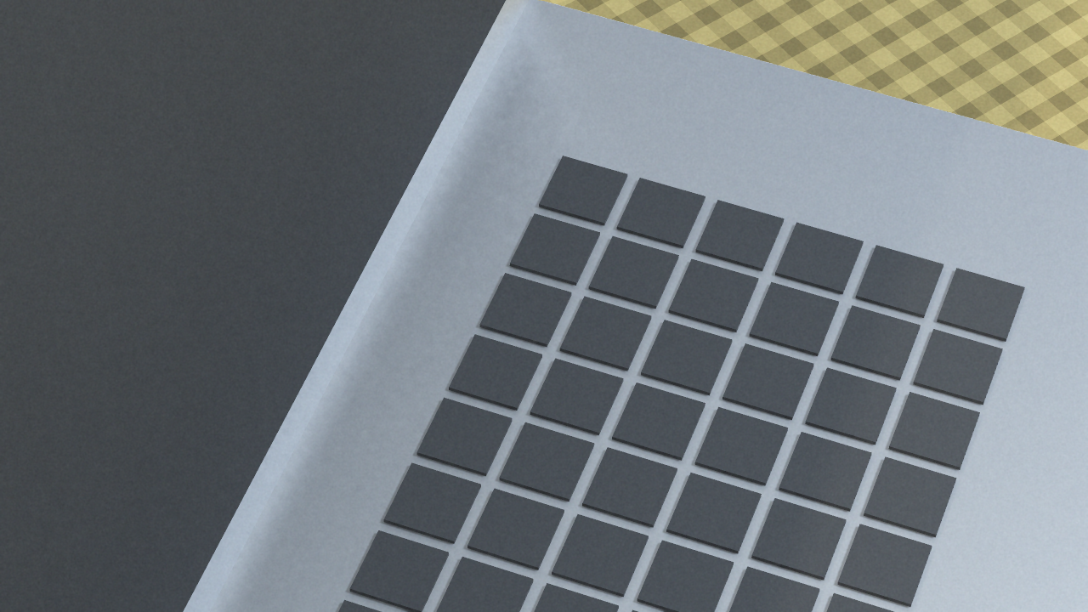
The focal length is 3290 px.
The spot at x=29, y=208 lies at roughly 61 centimeters from the camera.
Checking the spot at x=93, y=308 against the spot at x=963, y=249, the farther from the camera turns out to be the spot at x=963, y=249.
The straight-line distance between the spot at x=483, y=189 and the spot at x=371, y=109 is 4 centimeters.
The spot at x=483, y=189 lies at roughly 76 centimeters from the camera.
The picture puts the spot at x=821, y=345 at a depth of 73 centimeters.
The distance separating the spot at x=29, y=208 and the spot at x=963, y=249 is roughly 24 centimeters.
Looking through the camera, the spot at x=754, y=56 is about 80 centimeters away.
